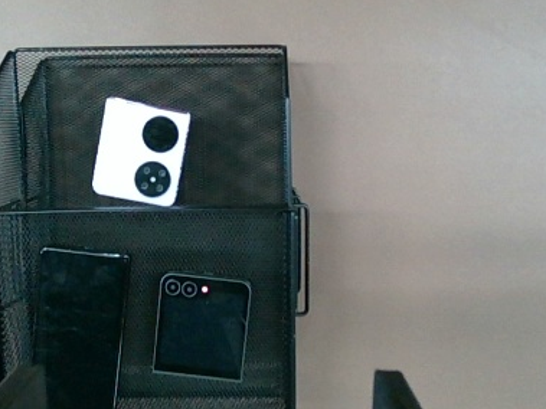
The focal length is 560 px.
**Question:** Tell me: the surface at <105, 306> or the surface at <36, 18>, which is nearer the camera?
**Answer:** The surface at <105, 306>.

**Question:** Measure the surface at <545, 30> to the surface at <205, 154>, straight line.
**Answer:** Approximately 0.366 metres.

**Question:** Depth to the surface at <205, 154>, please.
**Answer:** Approximately 0.568 metres.

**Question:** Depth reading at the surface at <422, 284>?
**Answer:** Approximately 0.593 metres.

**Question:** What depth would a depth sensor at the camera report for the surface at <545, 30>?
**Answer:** Approximately 0.563 metres.

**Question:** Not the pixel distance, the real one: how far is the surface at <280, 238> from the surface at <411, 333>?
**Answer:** Approximately 0.174 metres.

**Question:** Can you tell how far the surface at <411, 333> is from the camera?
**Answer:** Approximately 0.600 metres.

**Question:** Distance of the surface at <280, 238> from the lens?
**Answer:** Approximately 0.572 metres.

